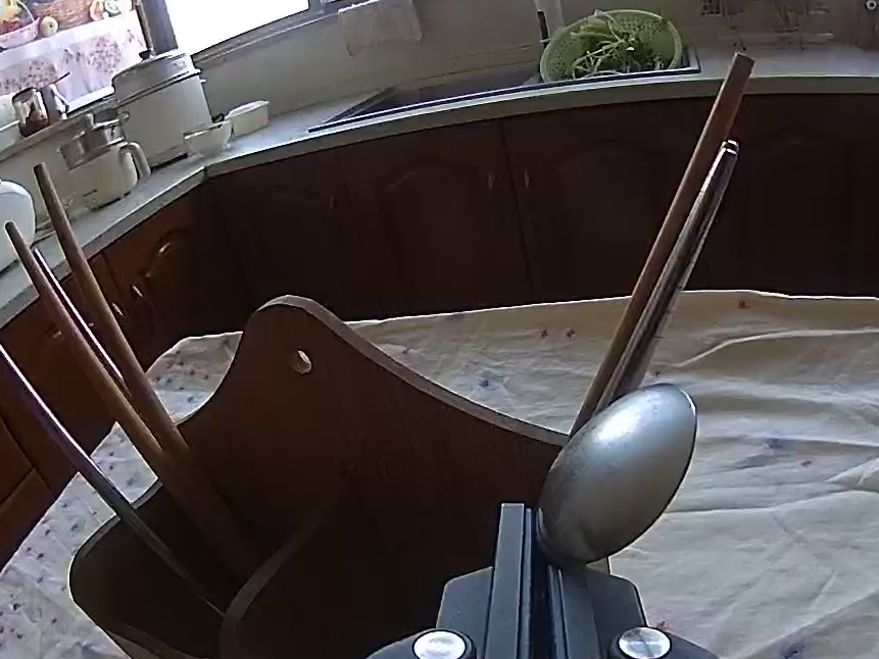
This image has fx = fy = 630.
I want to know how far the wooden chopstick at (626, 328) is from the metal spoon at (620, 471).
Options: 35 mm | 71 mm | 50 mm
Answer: 35 mm
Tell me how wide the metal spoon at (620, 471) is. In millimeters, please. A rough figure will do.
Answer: 20 mm
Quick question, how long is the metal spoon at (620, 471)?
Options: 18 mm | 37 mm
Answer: 37 mm
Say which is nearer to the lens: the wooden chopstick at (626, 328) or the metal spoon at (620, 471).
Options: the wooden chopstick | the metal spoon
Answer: the metal spoon
